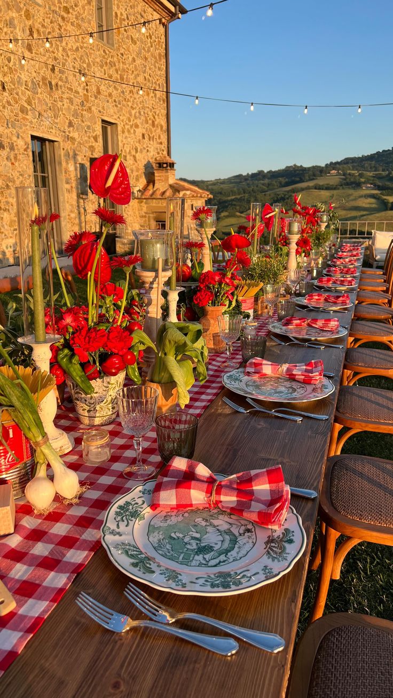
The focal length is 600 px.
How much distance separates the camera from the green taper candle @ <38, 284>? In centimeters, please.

108.4

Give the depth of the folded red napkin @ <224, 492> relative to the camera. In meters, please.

0.904

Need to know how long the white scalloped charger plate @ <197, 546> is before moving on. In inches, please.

10.7

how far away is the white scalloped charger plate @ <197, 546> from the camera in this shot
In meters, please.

0.829

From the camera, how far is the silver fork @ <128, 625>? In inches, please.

28.4

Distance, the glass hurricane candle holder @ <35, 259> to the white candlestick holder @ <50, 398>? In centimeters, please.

25.7

